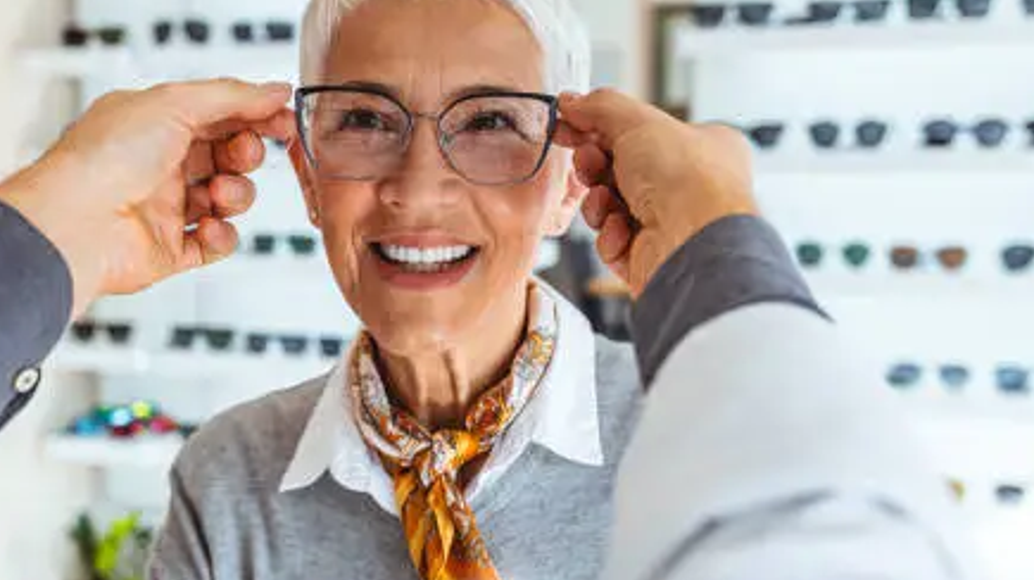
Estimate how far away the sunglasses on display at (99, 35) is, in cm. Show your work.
Edges: (61, 34), (126, 34)
Physical span ≈ 19.6 cm
Span in the image = 126 − 61 = 65 px
Focal length ≈ 1200 px
Depth = focal length × physical span ÷ span in the image = 1200 × 19.6 ÷ 65 = 361.8 cm
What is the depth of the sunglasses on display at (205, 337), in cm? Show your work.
Edges: (169, 337), (234, 339)
Physical span ≈ 19.6 cm
Span in the image = √((234 − 169)² + (339 − 337)²) = 65 px
Depth = focal length × physical span ÷ span in the image = 1200 × 19.6 ÷ 65 = 361.8 cm
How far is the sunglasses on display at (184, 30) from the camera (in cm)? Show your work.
Edges: (151, 31), (210, 31)
Physical span ≈ 17.3 cm
Span in the image = 210 − 151 = 59 px
Depth = focal length × physical span ÷ span in the image = 1200 × 17.3 ÷ 59 = 351.9 cm
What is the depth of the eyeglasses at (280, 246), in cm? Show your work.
Edges: (248, 244), (316, 245)
Physical span ≈ 19.9 cm
Span in the image = √((316 − 248)² + (245 − 244)²) = 68 px
Depth = focal length × physical span ÷ span in the image = 1200 × 19.9 ÷ 68 = 351.2 cm
